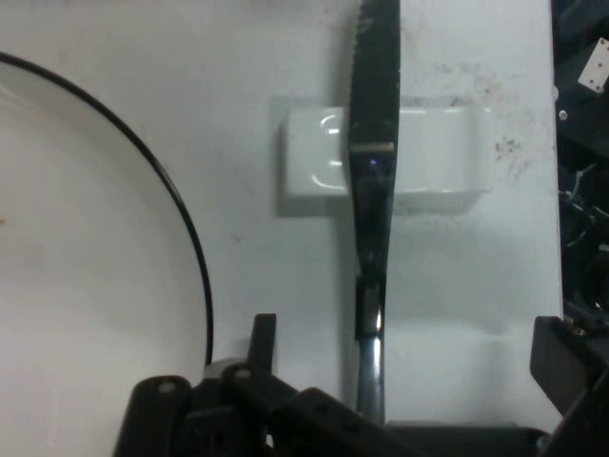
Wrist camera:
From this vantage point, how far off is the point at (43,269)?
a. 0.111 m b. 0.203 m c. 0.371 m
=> b. 0.203 m
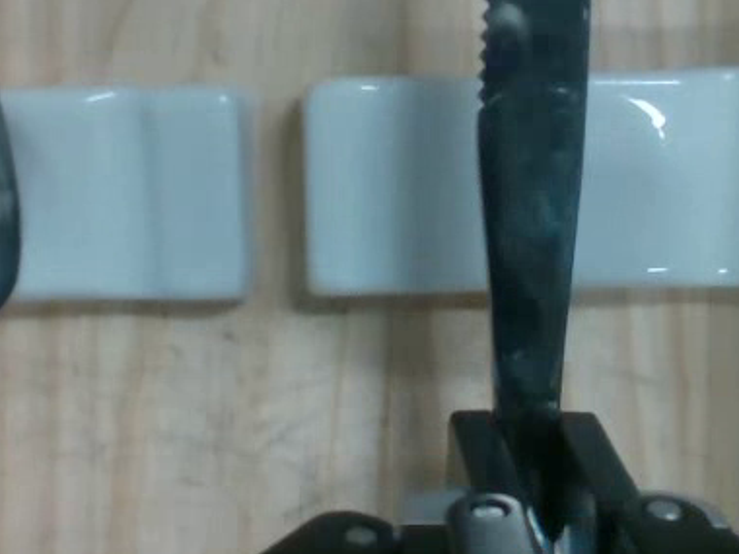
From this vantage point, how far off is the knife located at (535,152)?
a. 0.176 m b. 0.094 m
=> a. 0.176 m
